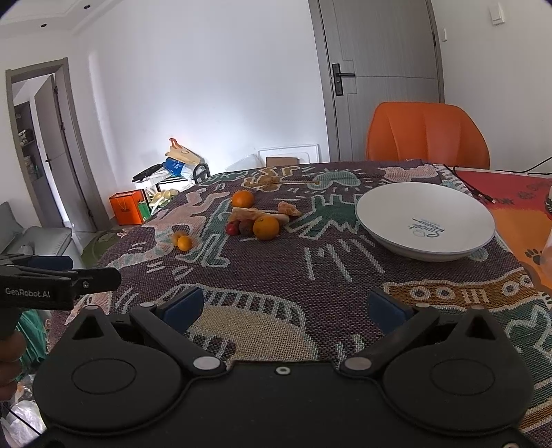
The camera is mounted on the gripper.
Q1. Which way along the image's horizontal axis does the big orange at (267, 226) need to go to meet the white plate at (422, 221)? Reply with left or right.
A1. right

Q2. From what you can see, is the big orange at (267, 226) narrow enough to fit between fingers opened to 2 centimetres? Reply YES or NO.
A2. NO

